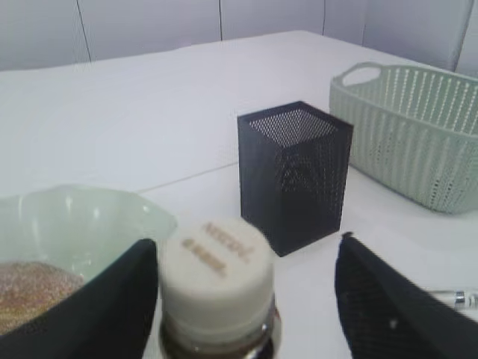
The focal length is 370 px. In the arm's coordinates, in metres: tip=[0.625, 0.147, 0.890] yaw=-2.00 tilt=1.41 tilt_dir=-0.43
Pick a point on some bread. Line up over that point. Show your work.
Bread: at (32, 286)
Spot straight below the gripper: (246, 264)
Offset right in the picture ~ -0.127 m
Offset up in the picture ~ 0.067 m (measured parallel to the ground, though from here the point appears below the landing spot)
Picture right, in the arm's axes = (cos(yaw), sin(yaw)) = (cos(-2.00), sin(-2.00)) = (-0.416, -0.909)
Picture up, in the arm's axes = (-sin(yaw), cos(yaw)) = (0.909, -0.416)
Move = offset right * picture right + offset up * picture up = -0.127 * (-0.416, -0.909) + 0.067 * (0.909, -0.416) = (0.114, 0.088) m
Target = tip + move = (0.625, 0.147) + (0.114, 0.088) = (0.739, 0.235) m
Distance to move = sqrt(0.114**2 + 0.088**2) = 0.144 m
Lined up to begin with (within 0.02 m)? 0.144 >= 0.02, so no
